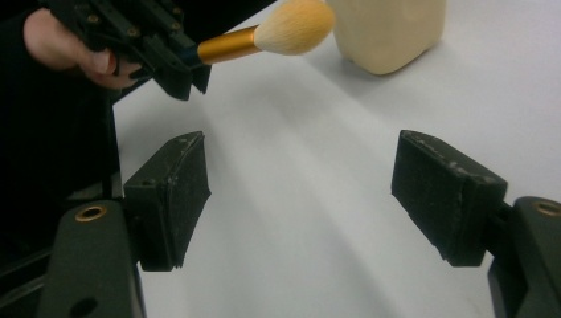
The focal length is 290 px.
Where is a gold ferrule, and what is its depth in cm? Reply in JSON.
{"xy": [232, 45], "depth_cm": 15.4}
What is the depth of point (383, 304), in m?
0.165
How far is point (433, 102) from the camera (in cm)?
24.1
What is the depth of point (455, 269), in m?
0.163
